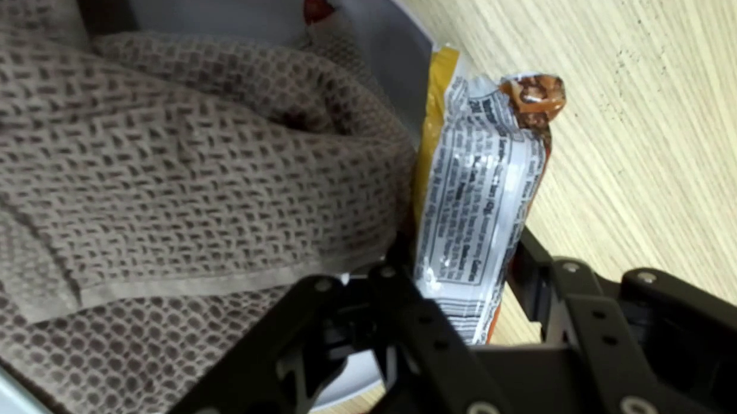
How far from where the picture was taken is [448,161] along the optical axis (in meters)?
0.127

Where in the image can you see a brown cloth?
(228, 177)

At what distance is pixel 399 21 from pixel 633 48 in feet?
0.356

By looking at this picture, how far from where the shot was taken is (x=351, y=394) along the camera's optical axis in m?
0.263

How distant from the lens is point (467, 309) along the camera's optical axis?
0.150m

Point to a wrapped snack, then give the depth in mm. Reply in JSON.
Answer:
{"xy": [484, 172], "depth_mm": 127}

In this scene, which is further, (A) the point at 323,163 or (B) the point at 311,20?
(B) the point at 311,20

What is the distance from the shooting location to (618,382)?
0.075 meters

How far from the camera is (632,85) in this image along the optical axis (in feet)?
0.659

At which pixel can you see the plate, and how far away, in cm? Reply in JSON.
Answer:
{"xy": [398, 59], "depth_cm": 18.2}

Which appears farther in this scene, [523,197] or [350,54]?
[350,54]

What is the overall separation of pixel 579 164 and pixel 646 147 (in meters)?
0.035

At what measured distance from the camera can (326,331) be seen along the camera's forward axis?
11.6 centimetres

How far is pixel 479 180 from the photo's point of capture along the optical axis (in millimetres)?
128

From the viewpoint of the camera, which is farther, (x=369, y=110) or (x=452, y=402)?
(x=369, y=110)

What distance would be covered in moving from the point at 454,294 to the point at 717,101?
0.565ft

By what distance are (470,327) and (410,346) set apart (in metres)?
0.074

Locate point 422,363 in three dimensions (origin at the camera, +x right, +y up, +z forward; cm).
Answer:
(1.0, -2.9, 8.2)

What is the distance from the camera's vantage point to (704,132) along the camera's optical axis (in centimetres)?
21.4

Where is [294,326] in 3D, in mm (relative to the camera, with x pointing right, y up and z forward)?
(-17, -28, 103)
